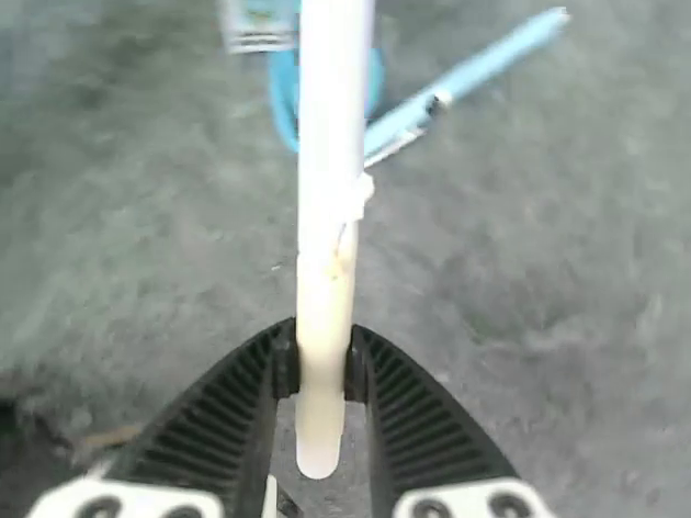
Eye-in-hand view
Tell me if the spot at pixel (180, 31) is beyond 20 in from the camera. no
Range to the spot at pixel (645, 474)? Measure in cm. 28 cm
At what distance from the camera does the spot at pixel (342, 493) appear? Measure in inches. 10 in
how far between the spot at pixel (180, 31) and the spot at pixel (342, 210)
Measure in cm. 16 cm
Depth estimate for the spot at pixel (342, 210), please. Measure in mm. 105 mm
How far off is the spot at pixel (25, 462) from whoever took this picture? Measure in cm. 23 cm
